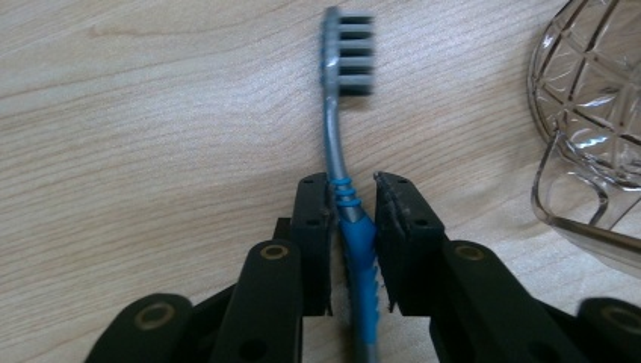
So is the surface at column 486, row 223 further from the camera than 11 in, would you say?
no
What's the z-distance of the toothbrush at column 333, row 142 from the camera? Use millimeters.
104 mm
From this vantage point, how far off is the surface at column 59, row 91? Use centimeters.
11.5 cm
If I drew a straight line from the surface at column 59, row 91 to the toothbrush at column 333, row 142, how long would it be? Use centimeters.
9.9 cm
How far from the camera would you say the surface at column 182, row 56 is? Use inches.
4.5 in
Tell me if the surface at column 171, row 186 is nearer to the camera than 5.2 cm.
no
